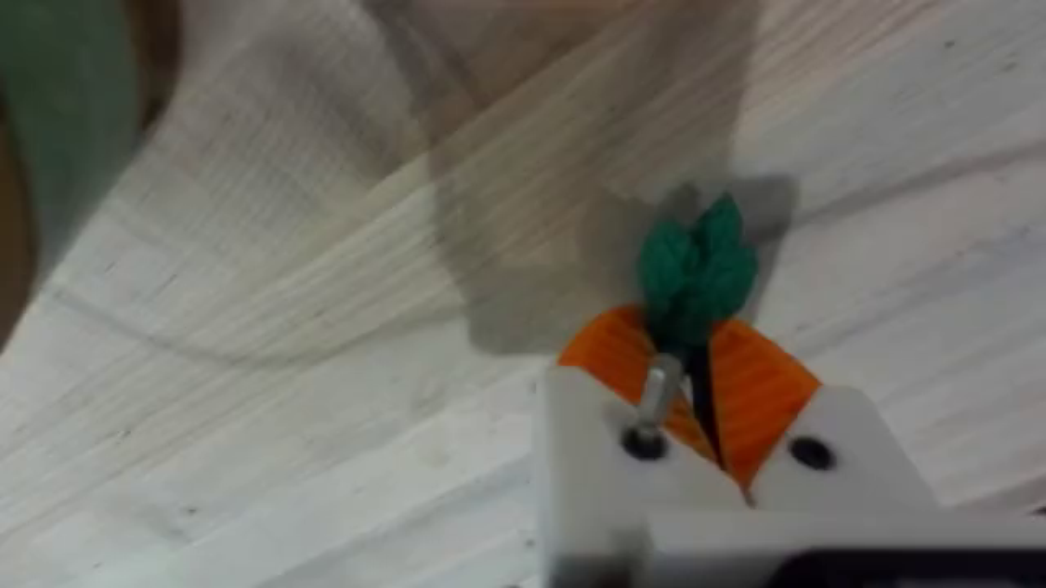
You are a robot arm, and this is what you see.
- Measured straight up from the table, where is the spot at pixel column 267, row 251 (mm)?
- Roughly 0 mm
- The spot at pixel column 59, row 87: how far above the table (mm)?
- Roughly 57 mm
